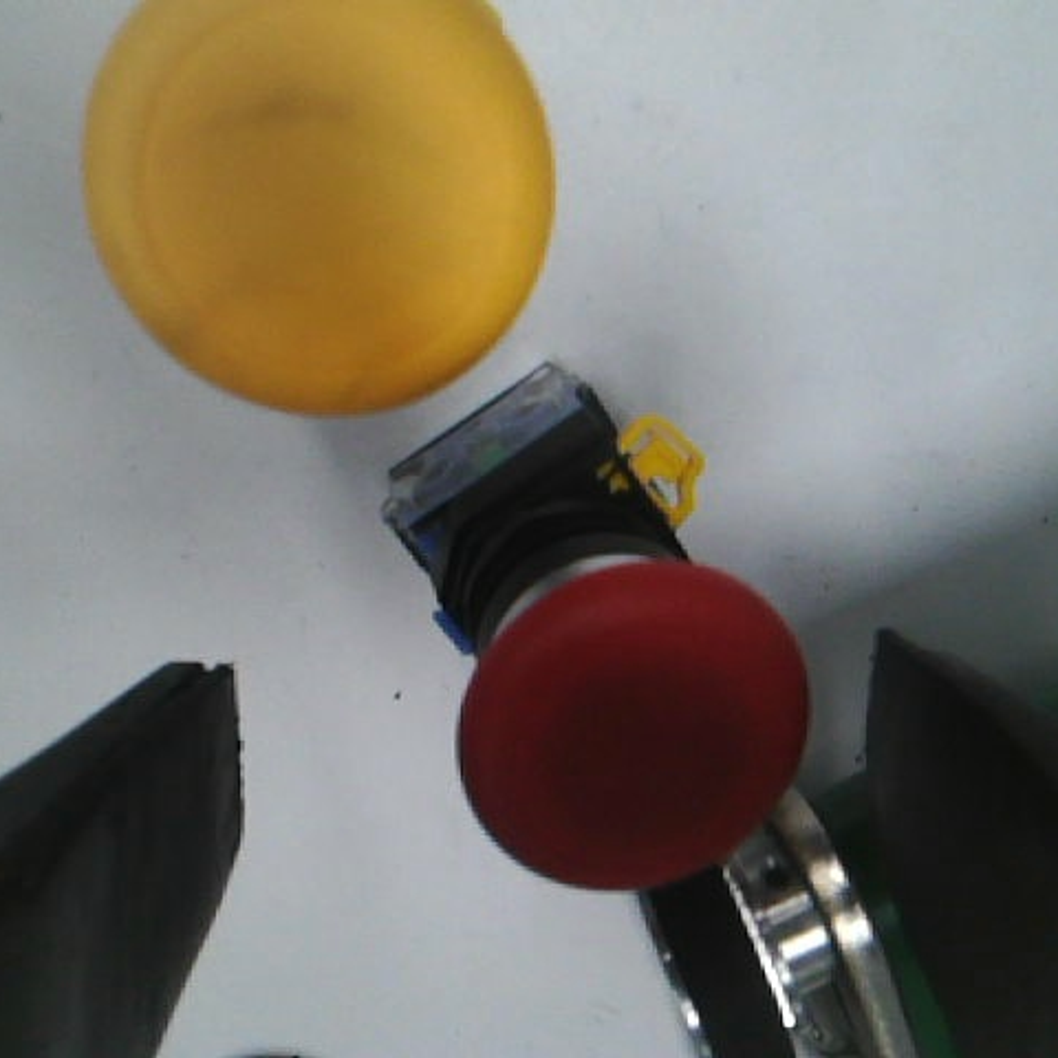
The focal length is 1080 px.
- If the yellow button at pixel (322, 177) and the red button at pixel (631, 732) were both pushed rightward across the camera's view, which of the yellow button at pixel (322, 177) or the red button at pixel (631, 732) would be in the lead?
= the red button
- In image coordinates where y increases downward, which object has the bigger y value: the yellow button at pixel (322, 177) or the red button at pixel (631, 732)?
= the red button
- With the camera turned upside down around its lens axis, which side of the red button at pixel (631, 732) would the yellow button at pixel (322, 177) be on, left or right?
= right
